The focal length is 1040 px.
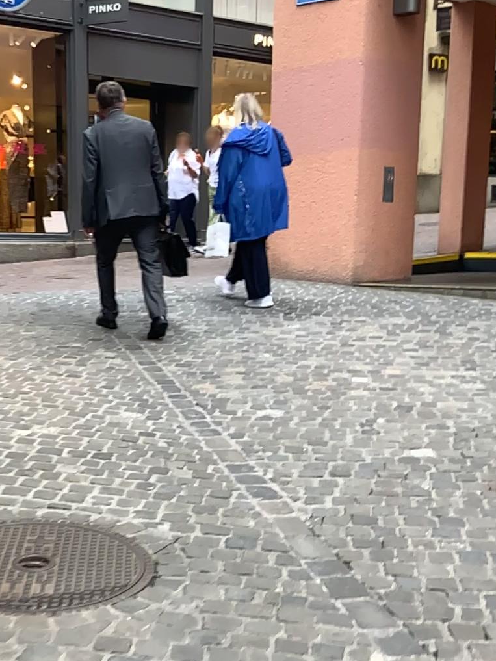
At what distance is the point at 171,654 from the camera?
264 cm

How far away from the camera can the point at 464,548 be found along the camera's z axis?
3.50 metres

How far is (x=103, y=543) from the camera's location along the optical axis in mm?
3373

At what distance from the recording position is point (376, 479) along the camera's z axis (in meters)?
4.17

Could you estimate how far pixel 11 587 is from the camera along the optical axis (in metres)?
2.97

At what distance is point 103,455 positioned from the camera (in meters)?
4.28

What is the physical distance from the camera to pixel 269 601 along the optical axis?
3.02 metres

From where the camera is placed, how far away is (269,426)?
485 cm

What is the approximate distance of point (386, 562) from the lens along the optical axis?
11.0 feet
